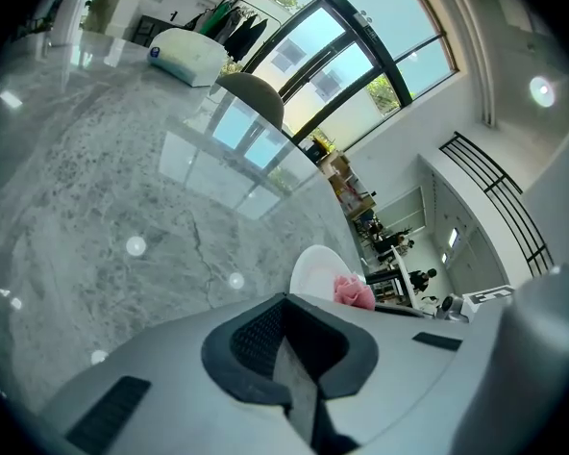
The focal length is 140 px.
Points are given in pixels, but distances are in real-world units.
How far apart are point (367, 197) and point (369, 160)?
0.88m

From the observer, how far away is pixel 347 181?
2887 millimetres

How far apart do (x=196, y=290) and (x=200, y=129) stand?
17.5 cm

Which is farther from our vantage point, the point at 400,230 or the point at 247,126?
the point at 400,230

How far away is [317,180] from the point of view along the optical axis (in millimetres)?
367

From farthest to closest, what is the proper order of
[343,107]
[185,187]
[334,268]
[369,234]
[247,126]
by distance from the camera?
[369,234] → [343,107] → [247,126] → [334,268] → [185,187]

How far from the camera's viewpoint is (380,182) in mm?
3332

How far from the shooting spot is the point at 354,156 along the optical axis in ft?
9.35

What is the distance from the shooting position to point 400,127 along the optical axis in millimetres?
2220

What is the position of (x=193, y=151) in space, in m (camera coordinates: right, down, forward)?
(-0.089, -0.074, 0.119)

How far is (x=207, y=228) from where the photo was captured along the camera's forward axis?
97mm

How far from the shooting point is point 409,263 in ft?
13.57

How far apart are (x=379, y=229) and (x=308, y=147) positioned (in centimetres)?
361.7

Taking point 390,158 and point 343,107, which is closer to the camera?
point 343,107

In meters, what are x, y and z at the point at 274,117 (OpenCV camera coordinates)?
(-0.038, -0.408, 0.462)

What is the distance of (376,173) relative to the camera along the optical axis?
10.343 feet

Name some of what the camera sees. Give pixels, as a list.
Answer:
- big windows (364,48)
